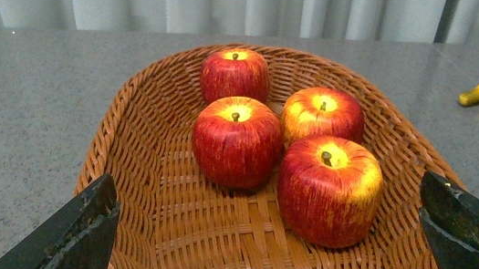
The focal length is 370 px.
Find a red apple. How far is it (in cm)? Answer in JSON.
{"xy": [329, 178], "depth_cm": 22.1}
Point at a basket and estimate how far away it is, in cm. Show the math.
Position in the image: (202, 248)
Edges: (78, 179), (458, 179)
Size in the image = 458 - 78 = 380 px
Real size ≈ 23.9 cm
Depth = focal length × real size / size in the image = 370 × 23.9 / 380 = 23.3 cm
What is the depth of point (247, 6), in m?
0.64
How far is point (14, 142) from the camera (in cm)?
36.4
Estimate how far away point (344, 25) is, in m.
0.67
